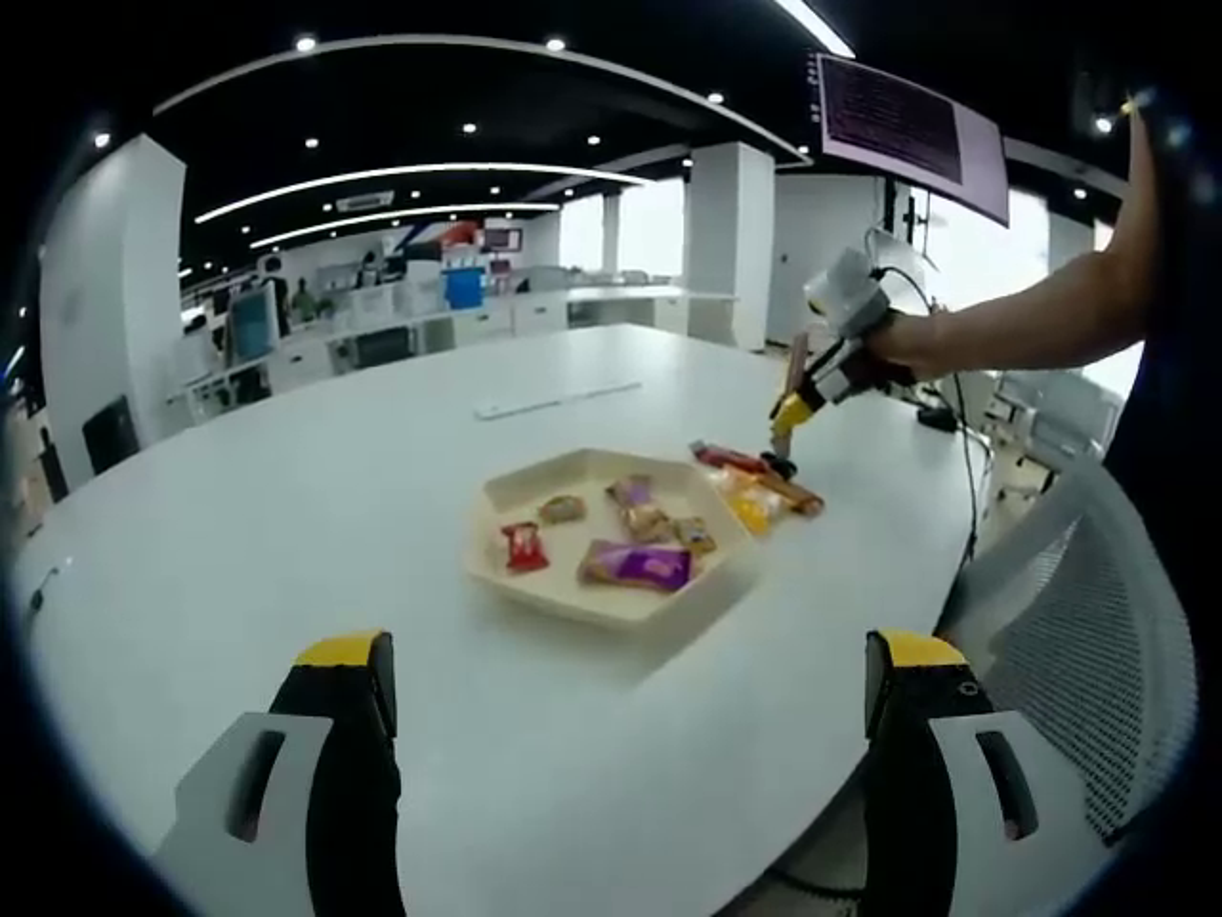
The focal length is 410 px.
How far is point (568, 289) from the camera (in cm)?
382.5
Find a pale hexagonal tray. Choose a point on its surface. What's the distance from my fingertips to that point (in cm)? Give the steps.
Where the fingertips would meet: at (618, 619), depth ≈ 12.4 cm
Pale hexagonal tray: at (510, 497), depth ≈ 35.0 cm
Ahead = object depth - fingertip depth = 35.0 - 12.4 = 22.6 cm
Right of the fingertips ≈ -10.0 cm
Down from the fingertips ≈ -2.0 cm
Total distance = sqrt(ahead^2 + right^2 + down^2) = sqrt(22.6^2 + (-10.0)^2 + (-2.0)^2) = 24.8 cm
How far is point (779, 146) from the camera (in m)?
3.246
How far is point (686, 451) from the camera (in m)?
0.480
